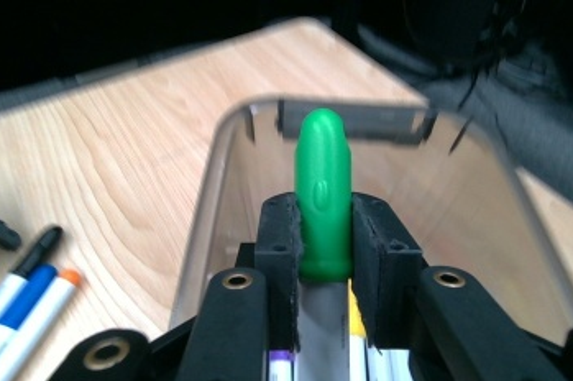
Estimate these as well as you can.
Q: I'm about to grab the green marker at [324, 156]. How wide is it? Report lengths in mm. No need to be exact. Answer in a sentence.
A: The width of the green marker at [324, 156] is 15 millimetres.
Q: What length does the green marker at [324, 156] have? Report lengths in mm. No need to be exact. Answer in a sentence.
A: At full length, the green marker at [324, 156] measures close to 53 millimetres.
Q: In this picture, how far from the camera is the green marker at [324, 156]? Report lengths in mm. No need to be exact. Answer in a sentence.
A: The green marker at [324, 156] has a depth from the camera of 103 millimetres.
